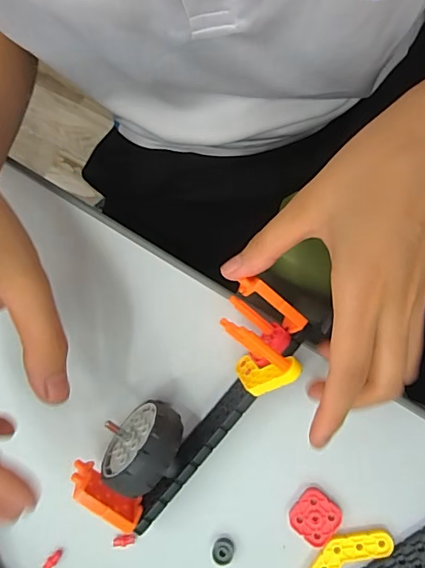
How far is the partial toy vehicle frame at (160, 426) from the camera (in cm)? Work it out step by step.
Edges: (291, 304), (92, 514)
True span ~ 16.2 cm
Span in the image = sqrt((291 - 92)**2 + (514 - 304)**2) = 289 px
Focal length ~ 450 px
Distance = focal length * true span / span in the image = 450 * 16.2 / 289 = 25.2 cm
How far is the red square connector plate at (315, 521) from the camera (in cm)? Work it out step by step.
Edges: (296, 500), (334, 534)
True span ~ 3.0 cm
Span in the image = sqrt((334 - 296)**2 + (534 - 500)**2) = 51 px
Distance = focal length * true span / span in the image = 450 * 3.0 / 51 = 26.5 cm
